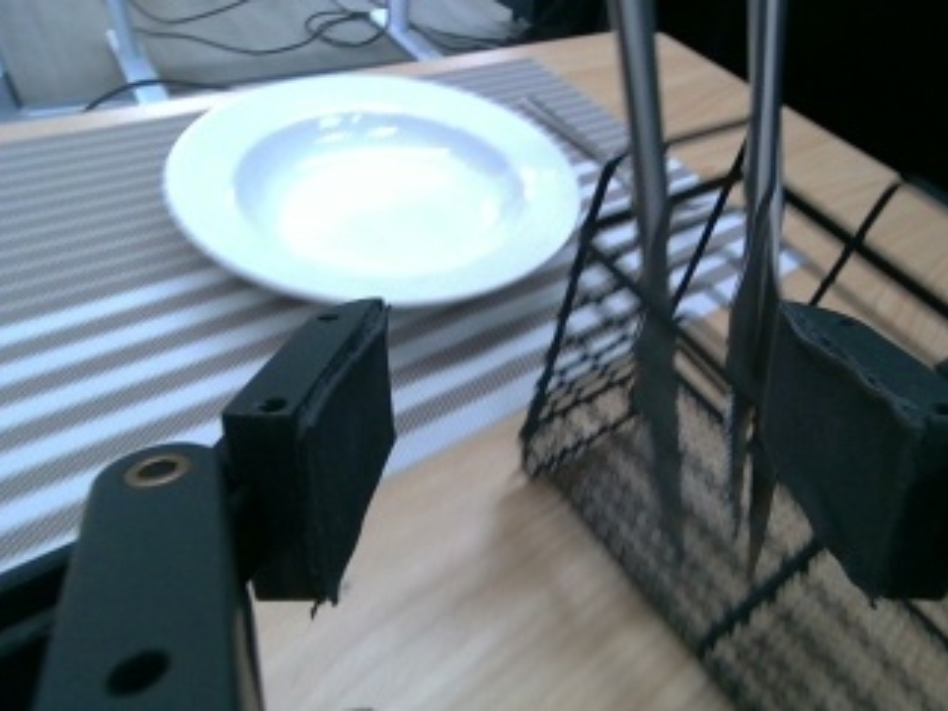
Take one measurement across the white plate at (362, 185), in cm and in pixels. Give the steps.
Physical size ≈ 20.3 cm
Edge pixels: (167, 191), (576, 191)
Size in the image = 576 - 167 = 409 px
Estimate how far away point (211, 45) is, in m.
1.813
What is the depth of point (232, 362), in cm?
28.1
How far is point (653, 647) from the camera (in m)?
0.228
